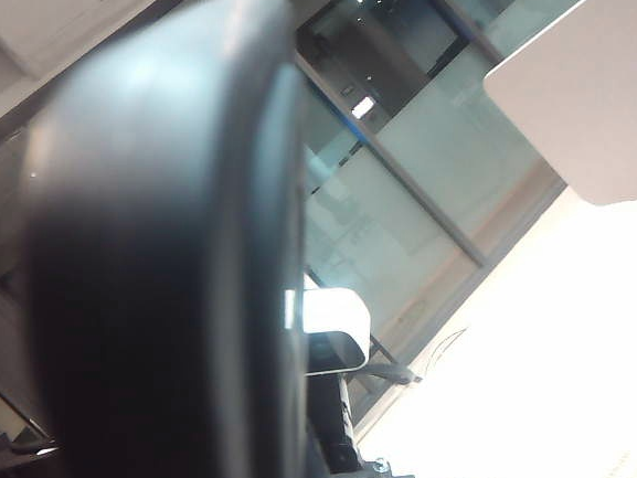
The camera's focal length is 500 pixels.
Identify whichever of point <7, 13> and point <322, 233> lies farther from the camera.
point <322, 233>
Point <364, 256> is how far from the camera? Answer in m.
2.82
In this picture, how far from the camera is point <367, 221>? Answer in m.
2.83
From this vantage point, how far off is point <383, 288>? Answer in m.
2.84
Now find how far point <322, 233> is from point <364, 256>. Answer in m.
0.27
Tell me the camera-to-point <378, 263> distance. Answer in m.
2.84
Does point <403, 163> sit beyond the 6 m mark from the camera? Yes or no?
no
